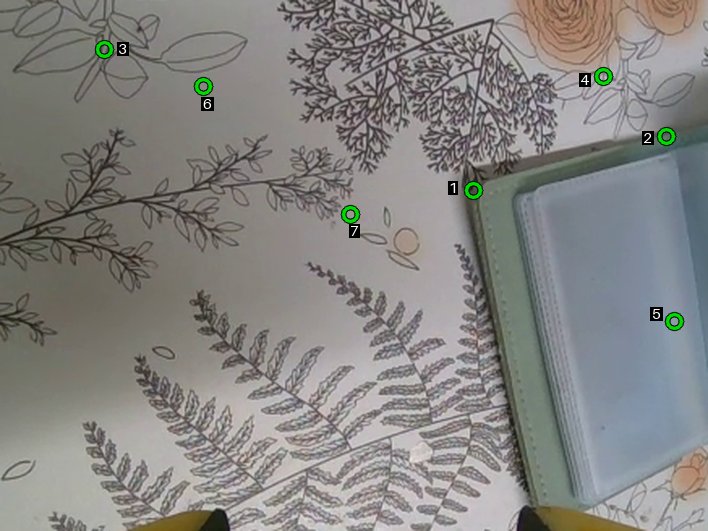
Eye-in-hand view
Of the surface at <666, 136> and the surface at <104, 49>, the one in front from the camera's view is the surface at <104, 49>.
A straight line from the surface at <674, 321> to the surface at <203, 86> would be 0.15 m long.
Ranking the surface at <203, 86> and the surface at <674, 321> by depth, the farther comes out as the surface at <674, 321>.
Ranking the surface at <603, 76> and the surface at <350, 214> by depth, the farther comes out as the surface at <603, 76>.
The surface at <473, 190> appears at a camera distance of 0.17 m.
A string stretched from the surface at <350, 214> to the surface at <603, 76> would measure 0.10 m.
